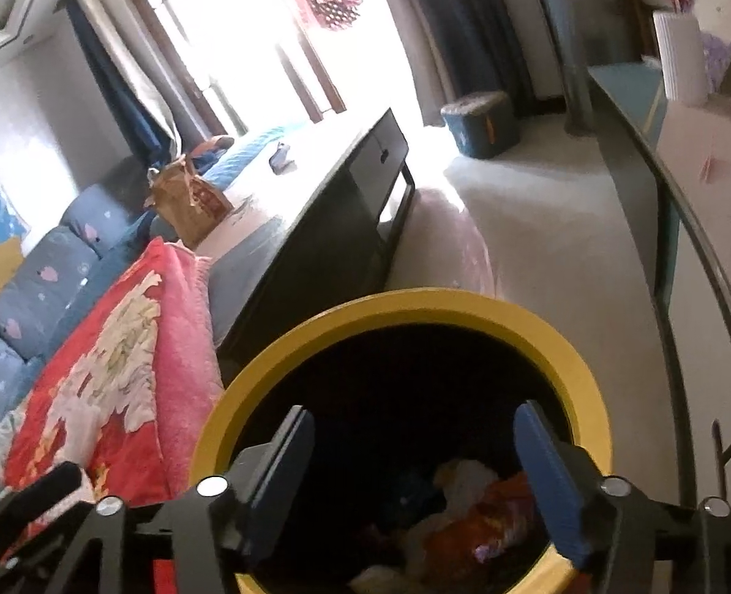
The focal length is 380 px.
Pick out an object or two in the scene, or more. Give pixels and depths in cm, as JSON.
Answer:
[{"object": "dark low cabinet", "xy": [349, 188], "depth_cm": 101.9}]

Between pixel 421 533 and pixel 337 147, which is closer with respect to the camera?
pixel 421 533

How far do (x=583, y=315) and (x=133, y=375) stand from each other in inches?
34.15

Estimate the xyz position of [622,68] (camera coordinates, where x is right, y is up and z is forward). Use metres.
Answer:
(0.662, 0.641, 0.702)

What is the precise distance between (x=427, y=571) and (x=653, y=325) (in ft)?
2.37

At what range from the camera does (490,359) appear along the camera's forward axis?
0.876 ft

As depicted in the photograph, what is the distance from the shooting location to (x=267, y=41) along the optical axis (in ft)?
6.51

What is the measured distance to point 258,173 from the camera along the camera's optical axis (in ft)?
4.38

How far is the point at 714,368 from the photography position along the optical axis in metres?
0.28

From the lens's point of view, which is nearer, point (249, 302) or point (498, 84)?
point (249, 302)

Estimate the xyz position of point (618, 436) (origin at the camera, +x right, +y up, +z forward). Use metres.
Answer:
(0.461, -0.255, 0.548)

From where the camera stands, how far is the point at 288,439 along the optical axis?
0.10m

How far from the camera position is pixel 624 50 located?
1001 millimetres

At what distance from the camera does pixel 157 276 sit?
0.49 metres

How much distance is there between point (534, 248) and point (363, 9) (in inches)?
90.66

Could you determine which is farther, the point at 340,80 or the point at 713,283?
the point at 340,80

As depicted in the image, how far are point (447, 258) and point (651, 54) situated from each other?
4.050ft

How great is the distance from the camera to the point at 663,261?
477mm
